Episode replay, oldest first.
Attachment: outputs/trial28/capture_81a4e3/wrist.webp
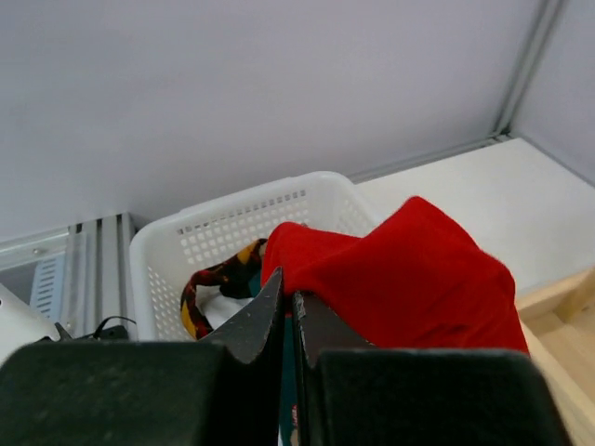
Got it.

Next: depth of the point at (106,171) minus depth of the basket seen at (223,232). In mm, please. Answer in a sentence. The depth of the point at (106,171) exceeds that of the basket seen at (223,232) by 73 mm.
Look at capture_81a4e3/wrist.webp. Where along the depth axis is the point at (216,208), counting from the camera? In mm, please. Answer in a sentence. Measured from the camera, the point at (216,208) is 425 mm away.
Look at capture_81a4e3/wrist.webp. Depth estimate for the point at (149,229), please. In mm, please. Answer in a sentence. The estimated depth of the point at (149,229) from the camera is 401 mm.
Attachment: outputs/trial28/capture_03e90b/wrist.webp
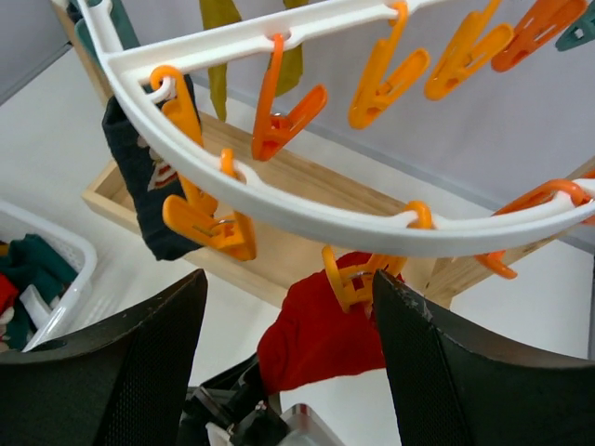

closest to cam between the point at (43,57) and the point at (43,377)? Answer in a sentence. Checking the point at (43,57) against the point at (43,377), the one with less depth is the point at (43,377).
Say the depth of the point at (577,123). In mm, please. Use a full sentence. The distance between the camera and the point at (577,123) comes out to 511 mm.
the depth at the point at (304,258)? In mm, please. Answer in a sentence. Relative to the camera, the point at (304,258) sits at a depth of 593 mm.
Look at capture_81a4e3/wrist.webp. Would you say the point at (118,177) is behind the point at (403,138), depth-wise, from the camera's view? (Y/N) N
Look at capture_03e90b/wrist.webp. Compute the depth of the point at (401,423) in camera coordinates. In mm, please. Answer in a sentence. Seen from the camera, the point at (401,423) lies at a depth of 109 mm.
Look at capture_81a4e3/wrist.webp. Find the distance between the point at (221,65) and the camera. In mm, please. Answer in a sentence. The z-distance from the camera to the point at (221,65) is 474 mm.
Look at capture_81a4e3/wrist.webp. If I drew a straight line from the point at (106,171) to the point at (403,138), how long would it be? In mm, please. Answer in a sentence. In the real scene, the point at (106,171) and the point at (403,138) are separated by 504 mm, point to point.
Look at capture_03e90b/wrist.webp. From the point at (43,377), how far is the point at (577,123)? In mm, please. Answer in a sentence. The point at (43,377) and the point at (577,123) sit about 655 mm from each other.
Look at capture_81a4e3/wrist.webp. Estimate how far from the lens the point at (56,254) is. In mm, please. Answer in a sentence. The z-distance from the camera to the point at (56,254) is 518 mm.
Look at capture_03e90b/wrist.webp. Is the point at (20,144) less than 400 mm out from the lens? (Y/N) N
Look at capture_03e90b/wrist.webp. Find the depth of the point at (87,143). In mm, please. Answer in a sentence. The point at (87,143) appears at a camera distance of 654 mm.
